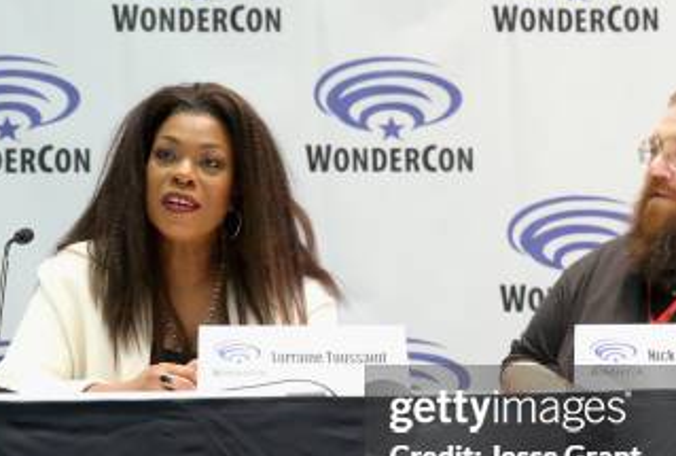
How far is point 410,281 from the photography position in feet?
15.1

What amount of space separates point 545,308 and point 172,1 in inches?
58.8

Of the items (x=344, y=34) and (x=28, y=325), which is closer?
(x=28, y=325)

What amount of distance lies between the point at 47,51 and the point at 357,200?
41.3 inches

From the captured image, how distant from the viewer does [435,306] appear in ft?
15.1

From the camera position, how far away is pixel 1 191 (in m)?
4.52

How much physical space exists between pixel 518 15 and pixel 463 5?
175mm

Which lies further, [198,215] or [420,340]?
[420,340]

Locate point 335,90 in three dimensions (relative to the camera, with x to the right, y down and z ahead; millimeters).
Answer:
(-7, -422, 4628)

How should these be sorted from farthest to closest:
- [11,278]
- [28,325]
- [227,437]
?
[11,278], [28,325], [227,437]

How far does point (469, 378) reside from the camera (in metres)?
2.67

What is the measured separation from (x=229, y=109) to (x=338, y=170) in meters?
0.86

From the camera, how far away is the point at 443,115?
4.66 metres

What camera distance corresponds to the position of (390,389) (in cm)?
259

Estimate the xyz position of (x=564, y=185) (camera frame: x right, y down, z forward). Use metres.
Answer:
(0.70, -0.13, 4.68)

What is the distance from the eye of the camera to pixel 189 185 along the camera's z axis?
3733 millimetres

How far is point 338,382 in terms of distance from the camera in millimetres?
2787

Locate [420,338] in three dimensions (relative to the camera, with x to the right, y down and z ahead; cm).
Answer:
(25, 34, 460)

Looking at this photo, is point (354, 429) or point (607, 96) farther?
point (607, 96)

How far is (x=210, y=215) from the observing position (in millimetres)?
3753

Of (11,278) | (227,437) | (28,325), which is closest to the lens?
(227,437)

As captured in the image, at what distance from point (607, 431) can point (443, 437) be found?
28cm

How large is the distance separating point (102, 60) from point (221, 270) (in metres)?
1.05
